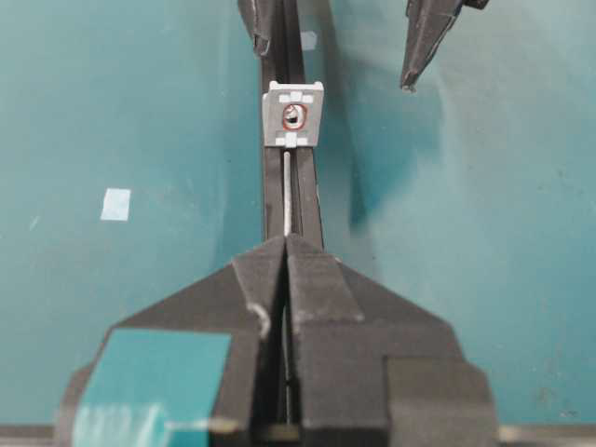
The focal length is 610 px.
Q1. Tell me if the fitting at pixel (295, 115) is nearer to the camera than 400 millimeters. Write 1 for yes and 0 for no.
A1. 1

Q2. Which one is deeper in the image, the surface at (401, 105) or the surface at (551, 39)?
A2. the surface at (551, 39)

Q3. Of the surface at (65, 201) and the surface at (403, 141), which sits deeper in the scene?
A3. the surface at (403, 141)

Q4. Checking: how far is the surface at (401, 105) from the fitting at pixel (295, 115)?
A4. 114 millimeters

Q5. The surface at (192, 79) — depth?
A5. 314 millimeters

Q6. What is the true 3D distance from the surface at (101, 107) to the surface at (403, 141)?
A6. 148 millimeters

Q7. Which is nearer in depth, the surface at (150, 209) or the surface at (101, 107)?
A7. the surface at (150, 209)

